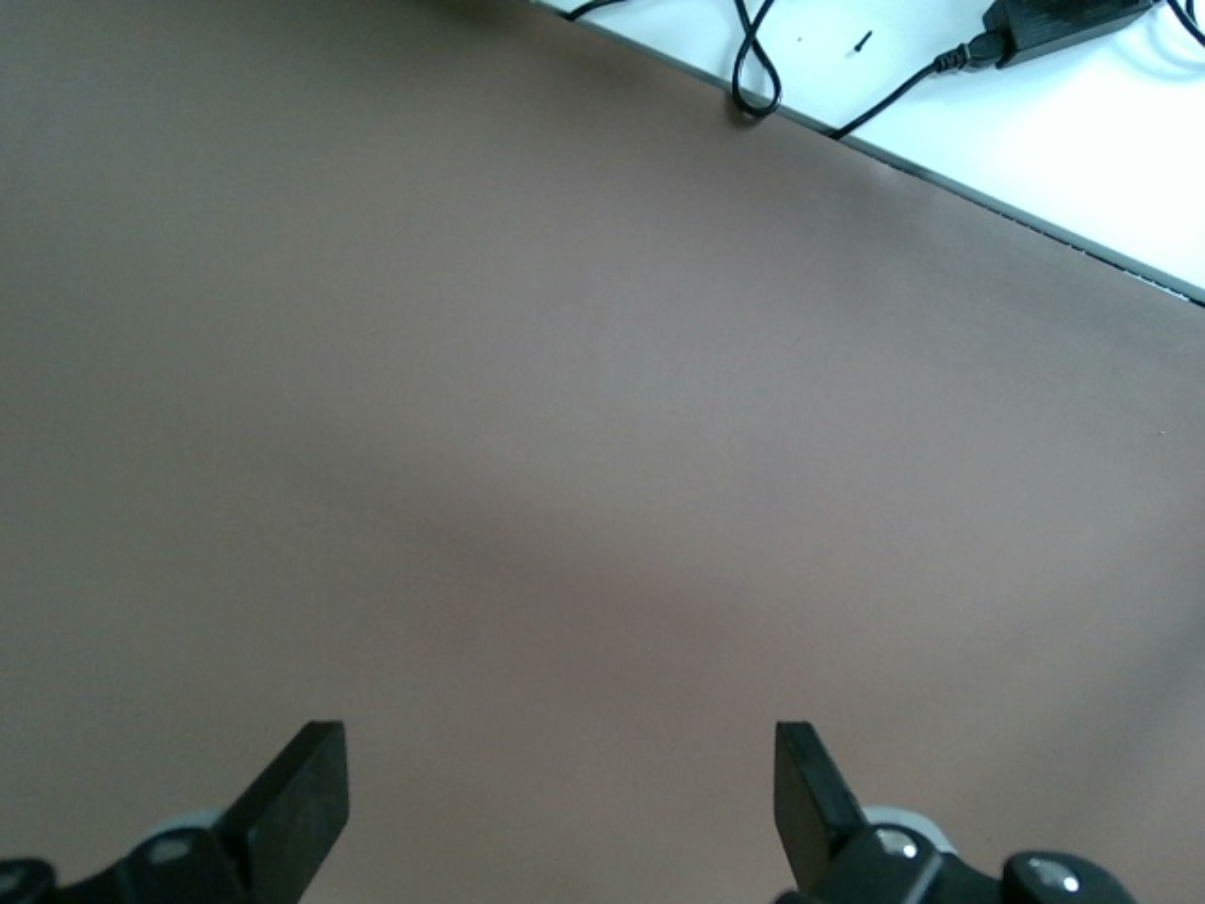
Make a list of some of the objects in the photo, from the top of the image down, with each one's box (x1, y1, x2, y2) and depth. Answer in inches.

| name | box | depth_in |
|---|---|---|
| black cable | [731, 0, 783, 119] | 22.0 |
| black cable | [830, 32, 1005, 141] | 21.5 |

